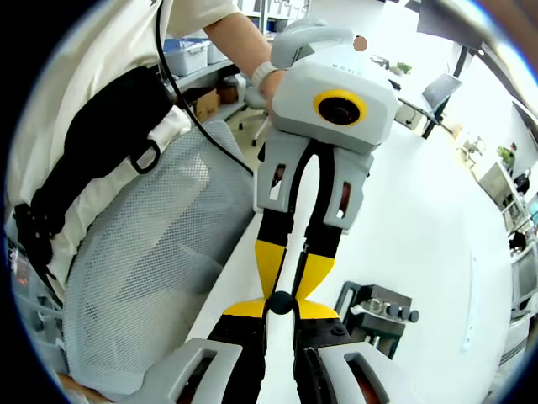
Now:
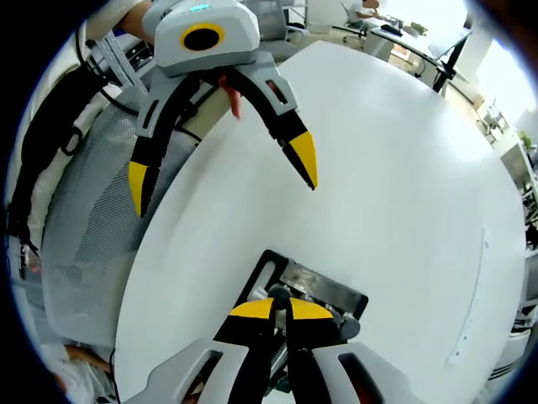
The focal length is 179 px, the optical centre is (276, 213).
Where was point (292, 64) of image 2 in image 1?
hidden
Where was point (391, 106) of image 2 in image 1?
[401, 163]
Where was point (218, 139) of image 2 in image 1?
hidden
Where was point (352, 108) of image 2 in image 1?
[378, 168]
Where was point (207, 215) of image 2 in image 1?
[293, 259]
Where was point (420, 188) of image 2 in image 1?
[427, 226]
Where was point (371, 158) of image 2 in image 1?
[396, 209]
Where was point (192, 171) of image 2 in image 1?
hidden
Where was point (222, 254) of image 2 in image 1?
hidden
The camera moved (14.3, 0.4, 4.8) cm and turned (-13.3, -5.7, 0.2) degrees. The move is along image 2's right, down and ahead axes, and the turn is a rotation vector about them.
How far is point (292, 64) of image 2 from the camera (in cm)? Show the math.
In image 1: hidden, so can't triangulate
Depth by eye ~ 32.3 cm
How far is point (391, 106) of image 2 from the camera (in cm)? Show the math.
In image 1: (401, 163)
Lens distortion: too large to triangulate
Depth by eye ~ 27.4 cm
